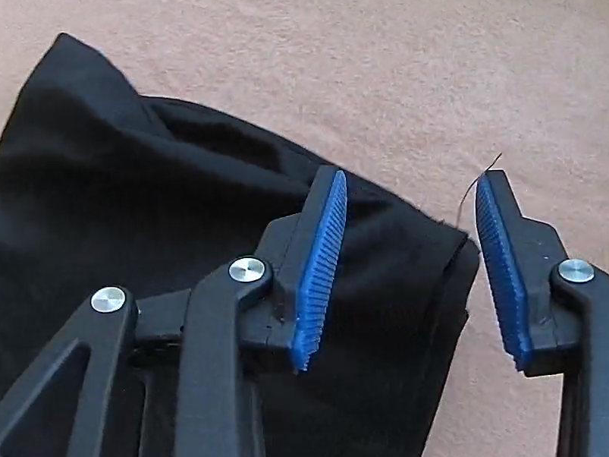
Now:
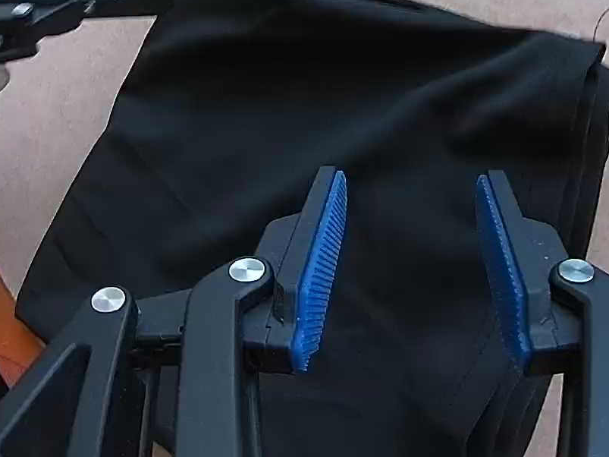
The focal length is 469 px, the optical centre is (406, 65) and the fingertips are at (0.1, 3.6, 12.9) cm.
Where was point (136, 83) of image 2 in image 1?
out of view
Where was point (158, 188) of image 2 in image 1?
[24, 298]
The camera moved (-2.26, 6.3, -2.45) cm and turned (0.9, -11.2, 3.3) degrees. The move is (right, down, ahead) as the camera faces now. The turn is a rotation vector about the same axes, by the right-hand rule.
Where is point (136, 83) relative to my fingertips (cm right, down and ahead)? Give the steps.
In image 1: out of view, so can't triangulate
Estimated depth: about 22.8 cm
Right of the camera: about -14.9 cm
Down from the camera: about 1.0 cm
From the fingertips = (right, down, depth) - fingertips = (-14.9, 1.0, 22.8) - (0.1, 3.6, 12.9) = (-15.0, -2.6, 9.9) cm
If I closed now, would that point be between the fingertips? no
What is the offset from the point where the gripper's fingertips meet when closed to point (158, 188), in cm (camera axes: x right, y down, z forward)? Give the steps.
In image 1: (24, 298)
Lens distortion: too large to triangulate
Estimated depth: about 19.8 cm
Right of the camera: about -12.0 cm
Down from the camera: about 6.0 cm
From the fingertips = (right, down, depth) - fingertips = (-12.0, 6.0, 19.8) - (0.1, 3.6, 12.9) = (-12.1, 2.4, 6.9) cm
If I closed now, would that point be between the fingertips? no
